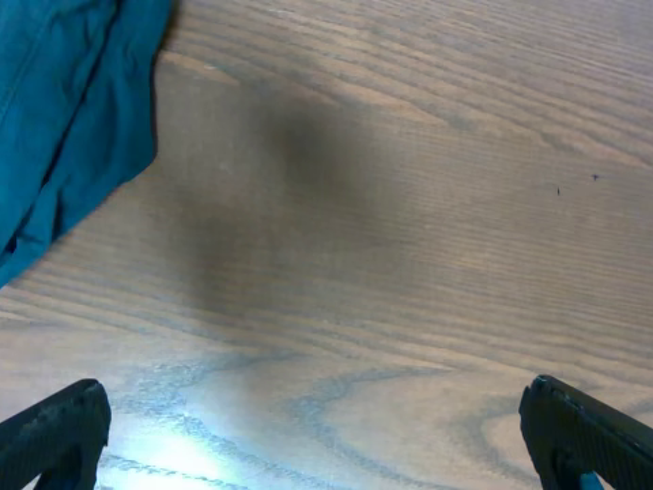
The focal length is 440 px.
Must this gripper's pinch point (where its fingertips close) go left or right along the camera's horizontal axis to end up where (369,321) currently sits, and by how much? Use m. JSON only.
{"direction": "right", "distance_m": 0.031}

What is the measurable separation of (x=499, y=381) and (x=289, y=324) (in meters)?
0.151

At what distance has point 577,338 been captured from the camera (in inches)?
12.75

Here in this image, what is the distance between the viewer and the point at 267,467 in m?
0.266

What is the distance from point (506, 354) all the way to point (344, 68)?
23.9 cm

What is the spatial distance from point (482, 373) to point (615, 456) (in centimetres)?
25.2

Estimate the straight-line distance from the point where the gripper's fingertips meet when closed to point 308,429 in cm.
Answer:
19.7

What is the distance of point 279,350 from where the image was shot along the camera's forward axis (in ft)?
0.924

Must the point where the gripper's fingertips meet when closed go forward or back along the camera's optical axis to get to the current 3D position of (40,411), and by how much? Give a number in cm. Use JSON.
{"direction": "back", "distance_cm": 2.0}

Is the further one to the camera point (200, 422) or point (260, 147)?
point (260, 147)

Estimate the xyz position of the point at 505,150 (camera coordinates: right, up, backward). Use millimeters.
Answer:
(139, 74, -346)

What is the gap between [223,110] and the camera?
1.013 feet

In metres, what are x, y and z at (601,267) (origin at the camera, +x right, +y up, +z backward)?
(0.210, -0.017, -0.341)

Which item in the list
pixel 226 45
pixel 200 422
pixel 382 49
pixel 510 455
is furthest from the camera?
pixel 382 49

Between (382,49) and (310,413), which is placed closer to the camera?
(310,413)

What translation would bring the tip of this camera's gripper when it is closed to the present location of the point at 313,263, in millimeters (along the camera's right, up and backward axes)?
(-6, 22, -202)

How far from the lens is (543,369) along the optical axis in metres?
0.313

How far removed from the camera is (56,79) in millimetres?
241

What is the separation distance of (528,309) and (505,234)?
0.057m

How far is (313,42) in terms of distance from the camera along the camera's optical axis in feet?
1.095

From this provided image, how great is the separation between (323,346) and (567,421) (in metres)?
0.216

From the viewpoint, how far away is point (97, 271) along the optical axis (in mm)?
270

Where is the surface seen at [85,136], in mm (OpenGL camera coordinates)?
(-142, 64, -255)

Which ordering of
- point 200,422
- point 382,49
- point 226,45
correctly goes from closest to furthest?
point 200,422, point 226,45, point 382,49

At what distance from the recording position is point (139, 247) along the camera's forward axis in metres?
0.278

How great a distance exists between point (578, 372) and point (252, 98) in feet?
1.000

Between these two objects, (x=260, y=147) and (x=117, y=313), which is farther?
(x=260, y=147)
